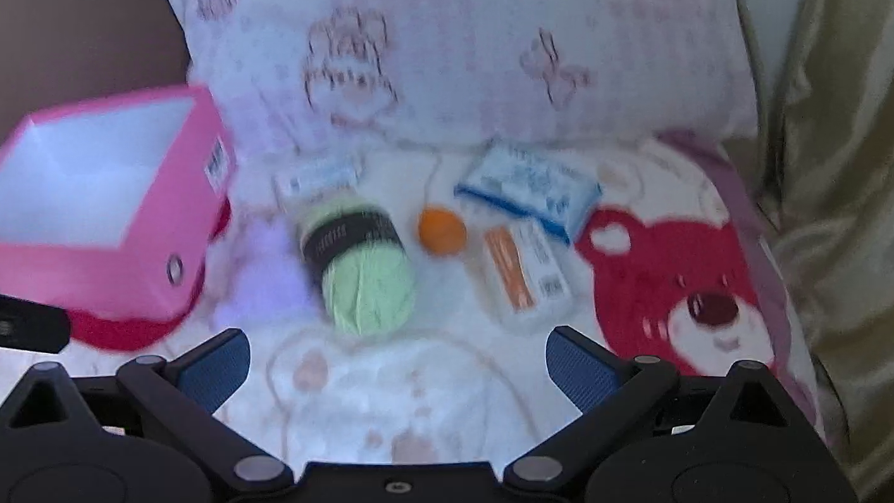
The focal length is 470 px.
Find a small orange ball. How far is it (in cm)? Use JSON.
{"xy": [441, 231], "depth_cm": 39.4}
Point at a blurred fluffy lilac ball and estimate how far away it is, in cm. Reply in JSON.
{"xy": [264, 269], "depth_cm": 41.4}
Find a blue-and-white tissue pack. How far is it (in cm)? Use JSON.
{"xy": [533, 187], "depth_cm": 42.1}
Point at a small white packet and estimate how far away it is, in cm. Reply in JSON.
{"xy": [317, 175], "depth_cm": 45.7}
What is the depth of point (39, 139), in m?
0.47
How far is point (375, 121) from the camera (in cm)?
46.9
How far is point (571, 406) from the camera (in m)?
0.30
